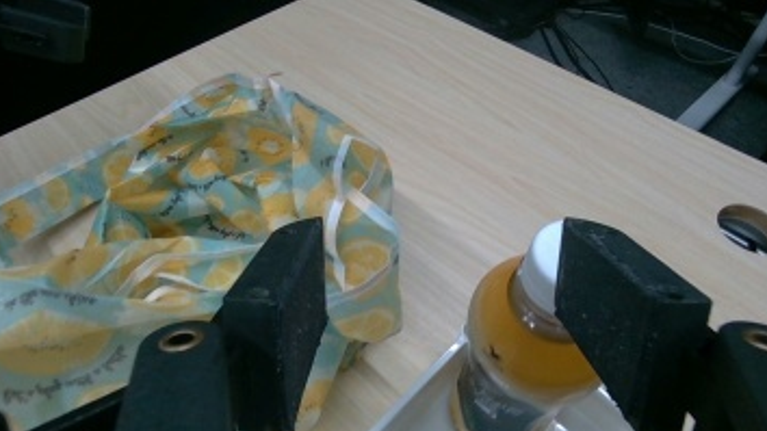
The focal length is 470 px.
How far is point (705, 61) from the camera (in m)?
1.564
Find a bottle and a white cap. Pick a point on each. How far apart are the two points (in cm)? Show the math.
Bottle: at (529, 373), depth ≈ 16.8 cm
White cap: at (538, 271), depth ≈ 15.0 cm
Offset across the image ≈ 3.8 cm
Depth offset = 16.8 − 15.0 = 1.8 cm
Total distance = √(offset across the image² + depth offset²) = √(3.8² + 1.8²) = 4.2 cm
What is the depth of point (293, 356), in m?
0.077
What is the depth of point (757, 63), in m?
1.554
